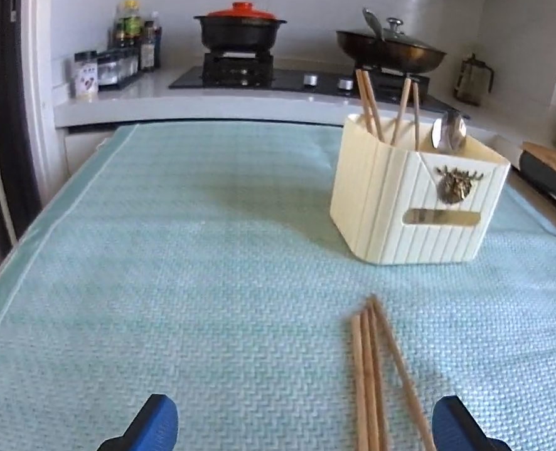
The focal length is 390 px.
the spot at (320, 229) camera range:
17.3 inches.
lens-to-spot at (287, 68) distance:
49.0 inches.
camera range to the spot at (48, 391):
8.7 inches.
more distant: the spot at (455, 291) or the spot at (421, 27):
The spot at (421, 27).
